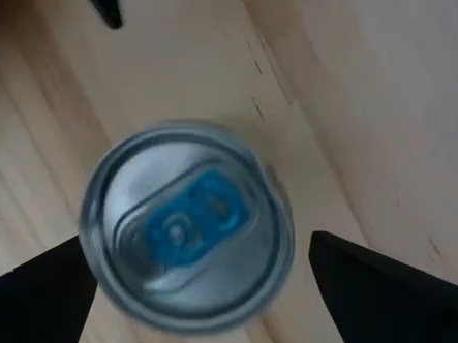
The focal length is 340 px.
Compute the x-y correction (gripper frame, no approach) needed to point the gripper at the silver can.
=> 9 mm left, 20 mm up
